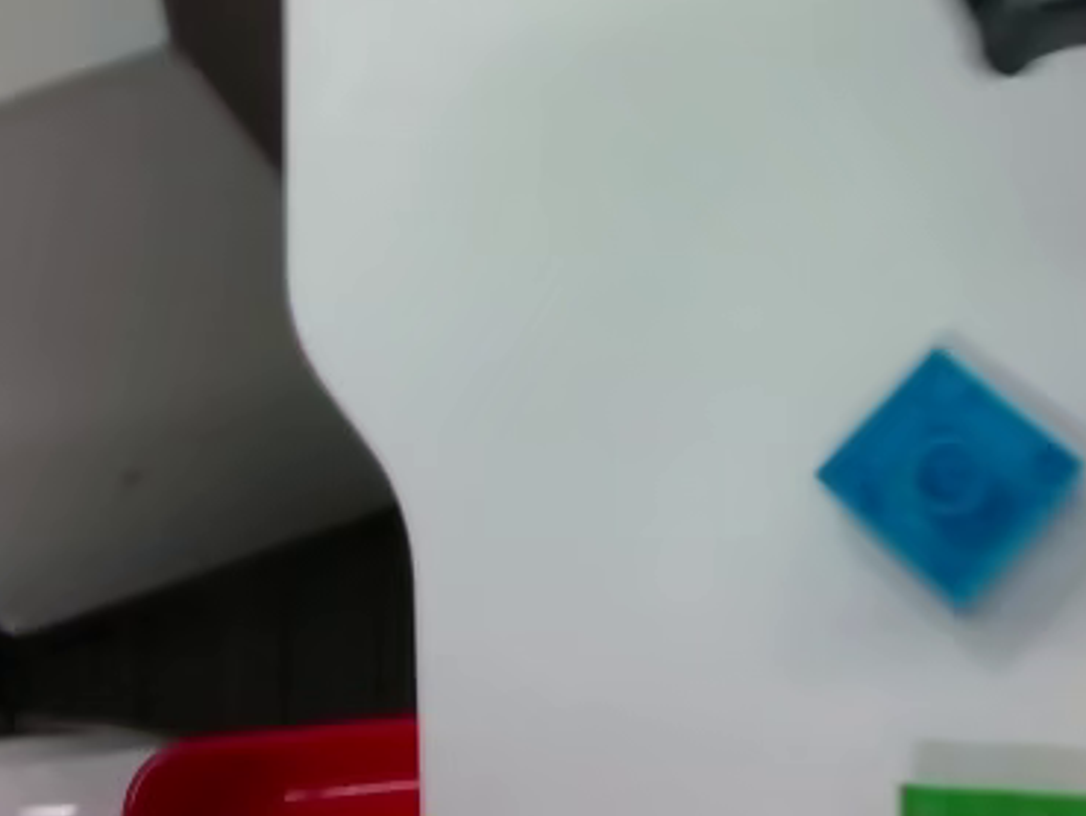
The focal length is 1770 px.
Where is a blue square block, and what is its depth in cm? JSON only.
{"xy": [946, 474], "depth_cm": 29.2}
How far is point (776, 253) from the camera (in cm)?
32.6
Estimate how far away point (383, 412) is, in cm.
33.1
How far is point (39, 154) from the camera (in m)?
0.659
